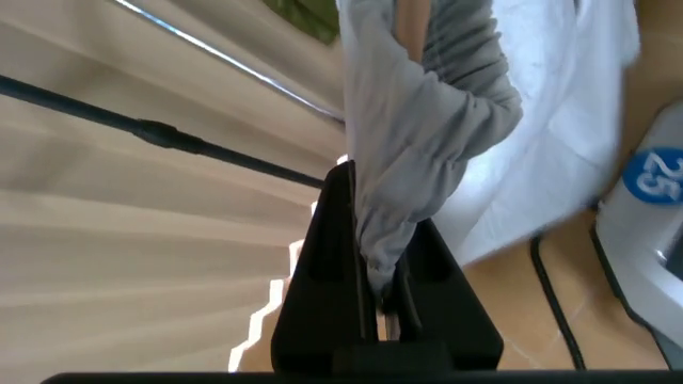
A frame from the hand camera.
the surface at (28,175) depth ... 22.6 in
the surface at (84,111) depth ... 15.9 in
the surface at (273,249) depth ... 45.7 in
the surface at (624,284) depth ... 29.2 in
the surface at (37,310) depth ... 28.1 in
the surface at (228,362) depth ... 55.4 in
